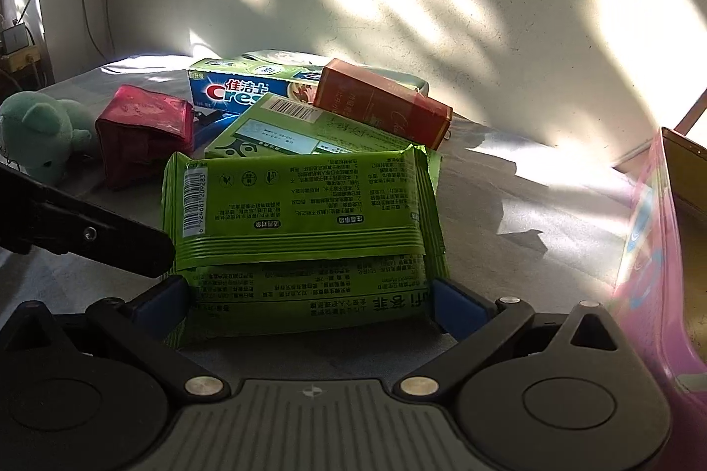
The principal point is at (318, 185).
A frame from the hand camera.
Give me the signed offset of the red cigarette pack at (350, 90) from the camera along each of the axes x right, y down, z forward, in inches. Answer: (0.9, -2.5, 9.0)
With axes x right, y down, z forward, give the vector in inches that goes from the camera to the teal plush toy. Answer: (-7.3, -1.6, 7.5)
